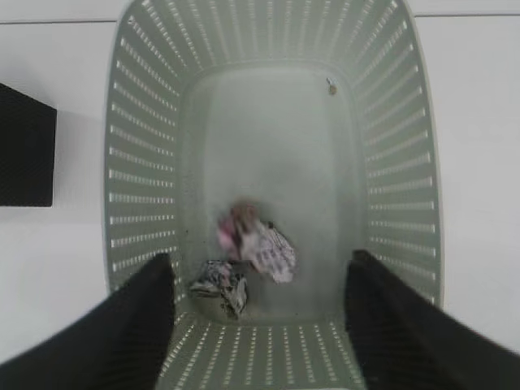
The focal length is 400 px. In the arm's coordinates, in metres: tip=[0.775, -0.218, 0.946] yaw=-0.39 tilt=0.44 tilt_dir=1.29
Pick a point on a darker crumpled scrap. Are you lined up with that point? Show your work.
Darker crumpled scrap: at (220, 284)
Going straight down, the gripper lands at: (265, 218)
Offset right in the image ≈ -0.029 m
Offset up in the image ≈ -0.040 m
Image right, in the arm's axes = (cos(yaw), sin(yaw)) = (cos(-0.39), sin(-0.39)) = (0.925, -0.380)
Image up, in the arm's axes = (-sin(yaw), cos(yaw)) = (0.380, 0.925)
Move = offset right · image right + offset up · image up = -0.029 · (0.925, -0.380) + (-0.040) · (0.380, 0.925) = (-0.042, -0.026) m
New position = tip + move = (0.775, -0.218) + (-0.042, -0.026) = (0.733, -0.244) m
Length of the move = √((-0.042)² + (-0.026)²) = 0.049 m
Lined up (within 0.02 m)? 0.049 ≥ 0.02, so no
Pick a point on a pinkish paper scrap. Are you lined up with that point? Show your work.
Pinkish paper scrap: at (256, 244)
Going straight down, the gripper lands at: (265, 218)
Offset right in the image ≈ -0.006 m
Offset up in the image ≈ -0.015 m
Image right, in the arm's axes = (cos(yaw), sin(yaw)) = (cos(-0.39), sin(-0.39)) = (0.925, -0.380)
Image up, in the arm's axes = (-sin(yaw), cos(yaw)) = (0.380, 0.925)
Move = offset right · image right + offset up · image up = -0.006 · (0.925, -0.380) + (-0.015) · (0.380, 0.925) = (-0.011, -0.012) m
New position = tip + move = (0.775, -0.218) + (-0.011, -0.012) = (0.764, -0.230) m
Length of the move = √((-0.011)² + (-0.012)²) = 0.016 m
Lined up (within 0.02 m)? 0.016 < 0.02, so yes
